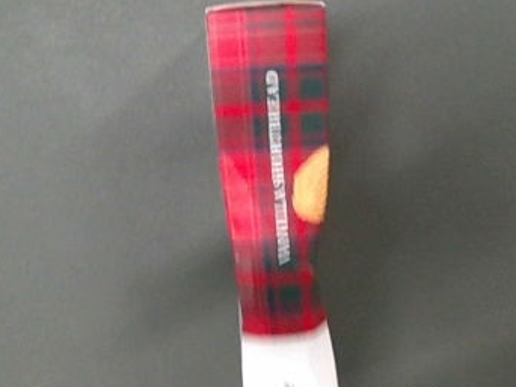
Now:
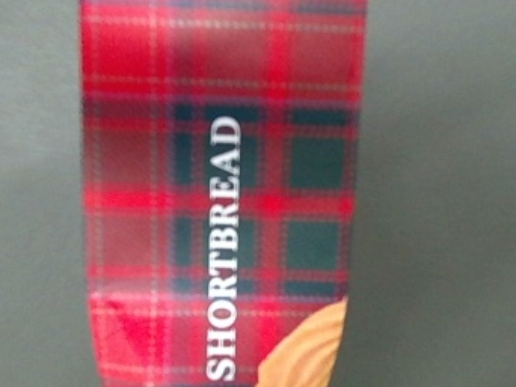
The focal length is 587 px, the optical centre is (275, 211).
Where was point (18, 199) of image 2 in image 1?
[73, 145]
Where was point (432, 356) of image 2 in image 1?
[464, 266]
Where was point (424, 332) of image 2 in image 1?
[455, 243]
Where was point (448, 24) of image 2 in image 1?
out of view
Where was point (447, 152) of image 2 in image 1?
[465, 71]
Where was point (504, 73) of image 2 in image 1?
out of view
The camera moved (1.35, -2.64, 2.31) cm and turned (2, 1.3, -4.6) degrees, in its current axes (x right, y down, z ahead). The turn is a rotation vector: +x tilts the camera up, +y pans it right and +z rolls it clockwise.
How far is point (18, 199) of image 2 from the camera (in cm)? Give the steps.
Same point in image 1: (73, 145)
Lens distortion: small
Without the rotation = (73, 145) rotated by (-2, -1.3, 4.6) degrees = (64, 149)
Parallax in y = 149 - 199 = -50 px
Pixels from centre = 149 - 211 = -62 px
Depth = (focal length · move down - pixels from centre · move ahead) / parallax = (587 · (-2.64) - (-62) · 2.31) / (-50) = (-1549.68 - (-143.22)) / (-50) = -1406.46 / (-50) = 28.1 cm
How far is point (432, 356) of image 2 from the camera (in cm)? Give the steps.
Same point in image 1: (464, 266)
Lens distortion: small
Without the rotation = (464, 266) rotated by (-2, -1.3, 4.6) degrees = (444, 301)
Parallax in y = 301 - 356 = -55 px
Pixels from centre = 301 - 211 = 90 px
Depth = (focal length · move down - pixels from centre · move ahead) / parallax = (587 · (-2.64) - 90 · 2.31) / (-55) = (-1549.68 - 207.9) / (-55) = -1757.58 / (-55) = 32.0 cm
